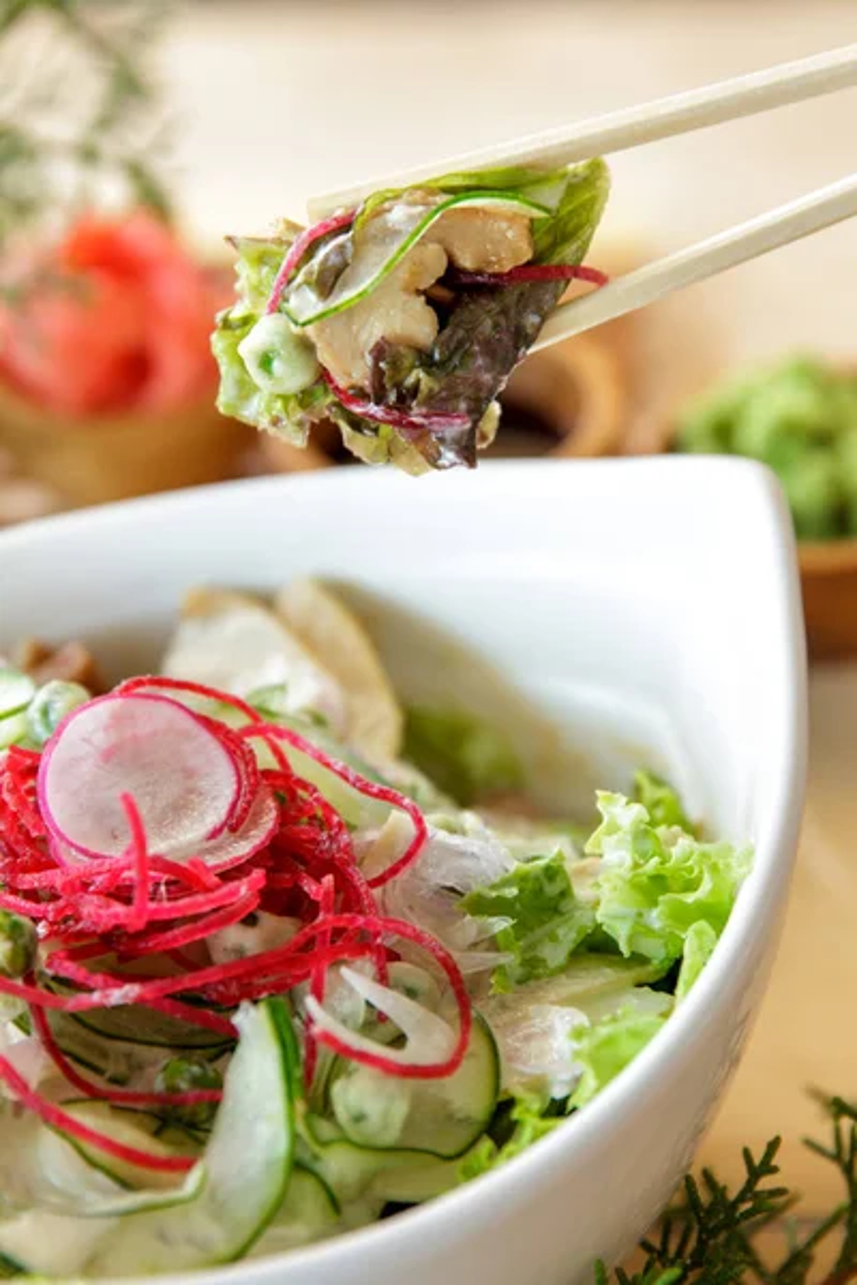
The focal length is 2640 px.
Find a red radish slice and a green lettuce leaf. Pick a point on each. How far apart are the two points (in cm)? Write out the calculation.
Red radish slice: pixel (138, 769), depth ≈ 41.6 cm
Green lettuce leaf: pixel (658, 881), depth ≈ 40.8 cm
Gap in the image plane ≈ 8.3 cm
Depth gap = 41.6 - 40.8 = 0.8 cm
Total distance = √(gap in the image plane² + depth gap²) = √(8.3² + 0.8²) = 8.3 cm
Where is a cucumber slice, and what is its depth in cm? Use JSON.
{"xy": [226, 1163], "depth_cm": 37.1}
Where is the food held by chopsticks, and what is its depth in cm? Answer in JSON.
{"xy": [406, 311], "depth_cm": 40.4}
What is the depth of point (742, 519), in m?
0.464
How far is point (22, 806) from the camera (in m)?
0.413
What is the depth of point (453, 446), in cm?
41.0
